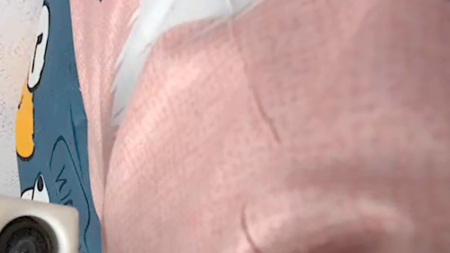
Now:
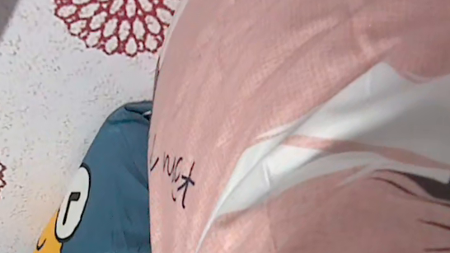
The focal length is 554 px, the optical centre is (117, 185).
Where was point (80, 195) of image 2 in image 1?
[43, 36]
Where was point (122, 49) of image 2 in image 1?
out of view
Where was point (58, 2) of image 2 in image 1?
out of view
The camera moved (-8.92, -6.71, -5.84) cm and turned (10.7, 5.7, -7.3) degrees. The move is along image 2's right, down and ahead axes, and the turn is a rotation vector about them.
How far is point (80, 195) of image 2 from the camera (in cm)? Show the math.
In image 1: (43, 36)
Lens distortion: small, but non-square pixels can throw off triangulation
Estimated depth ≈ 70.5 cm
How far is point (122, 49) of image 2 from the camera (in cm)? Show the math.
In image 1: out of view, so can't triangulate
Estimated depth ≈ 63.5 cm
